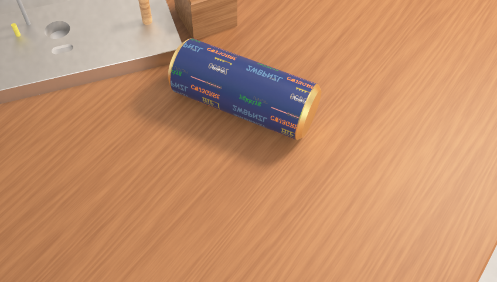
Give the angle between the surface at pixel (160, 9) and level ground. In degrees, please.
Approximately 0°
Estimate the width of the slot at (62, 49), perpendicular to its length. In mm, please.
Approximately 10 millimetres
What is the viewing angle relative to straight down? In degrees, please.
Approximately 34°
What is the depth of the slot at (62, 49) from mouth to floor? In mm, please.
Approximately 3 millimetres
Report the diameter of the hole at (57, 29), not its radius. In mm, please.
Approximately 25 millimetres
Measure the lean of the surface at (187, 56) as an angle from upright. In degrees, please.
Approximately 72°
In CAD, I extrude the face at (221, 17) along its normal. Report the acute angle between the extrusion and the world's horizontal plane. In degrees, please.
Approximately 0°
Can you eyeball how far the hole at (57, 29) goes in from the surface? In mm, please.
Approximately 13 millimetres
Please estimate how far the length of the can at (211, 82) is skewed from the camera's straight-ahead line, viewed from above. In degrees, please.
Approximately 66°
